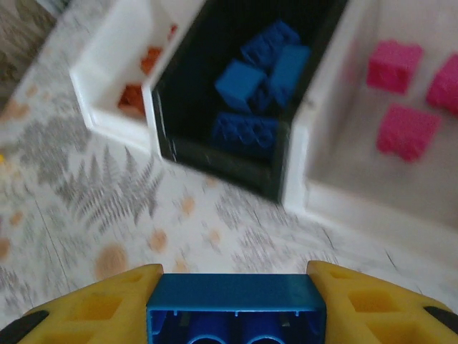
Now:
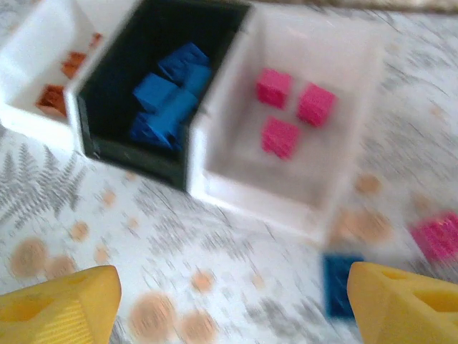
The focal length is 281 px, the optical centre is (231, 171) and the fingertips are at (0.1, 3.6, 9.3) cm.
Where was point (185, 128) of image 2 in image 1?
[281, 125]
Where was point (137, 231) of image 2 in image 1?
[218, 246]
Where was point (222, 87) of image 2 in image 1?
[329, 66]
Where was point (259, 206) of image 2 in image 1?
[377, 226]
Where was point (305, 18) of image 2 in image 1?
out of view
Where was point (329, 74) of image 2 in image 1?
out of view
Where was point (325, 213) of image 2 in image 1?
out of view
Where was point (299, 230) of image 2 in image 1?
[437, 262]
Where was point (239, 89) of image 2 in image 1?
[349, 71]
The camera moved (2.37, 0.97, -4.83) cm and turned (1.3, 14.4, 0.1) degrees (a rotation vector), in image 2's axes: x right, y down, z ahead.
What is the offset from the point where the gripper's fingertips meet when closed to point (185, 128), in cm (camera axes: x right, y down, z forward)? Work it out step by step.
In image 1: (281, 125)
Lens distortion: small
With the camera's turn undone = (281, 125) rotated by (-1.3, -14.4, -0.1) degrees = (210, 132)
Disparity in x = 210 − 185 = 25 px
Pixels from centre = 210 − 231 = -21 px
Depth = (focal length × move right − pixels from centre × move ahead) ÷ disparity = (281 × 2.37 − (-21) × (-4.83)) ÷ 25 = (665.97 − 101.43) ÷ 25 = 564.54 ÷ 25 = 22.6 cm
Right of the camera = (x − centre x) × depth ÷ focal length = (185 − 231) × 22.6 ÷ 281 = -3.7 cm
Down from the camera = (y − centre y) × depth ÷ focal length = (128 − 171) × 22.6 ÷ 281 = -3.5 cm
Offset = (right, down, depth) − fingertips = (-3.7, -3.5, 22.6) − (0.1, 3.6, 9.3) = (-3.8, -7.1, 13.3) cm
Between the fingers? no
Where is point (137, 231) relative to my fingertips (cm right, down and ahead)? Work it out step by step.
In image 1: (218, 246)
Lens distortion: small
With the camera's turn undone = (218, 246) rotated by (-1.3, -14.4, -0.1) degrees = (145, 257)
Disparity in y = 257 − 231 = 26 px
Pixels from centre = 257 − 171 = 86 px
Depth = (focal length × move down − pixels from centre × move ahead) ÷ disparity = (281 × 0.97 − 86 × (-4.83)) ÷ 26 = (272.57 − (-415.38)) ÷ 26 = 687.95 ÷ 26 = 26.5 cm
Right of the camera = (x − centre x) × depth ÷ focal length = (137 − 231) × 26.5 ÷ 281 = -8.9 cm
Down from the camera = (y − centre y) × depth ÷ focal length = (231 − 171) × 26.5 ÷ 281 = 5.7 cm
Offset = (right, down, depth) − fingertips = (-8.9, 5.7, 26.5) − (0.1, 3.6, 9.3) = (-9.0, 2.1, 17.2) cm
Between the fingers? no
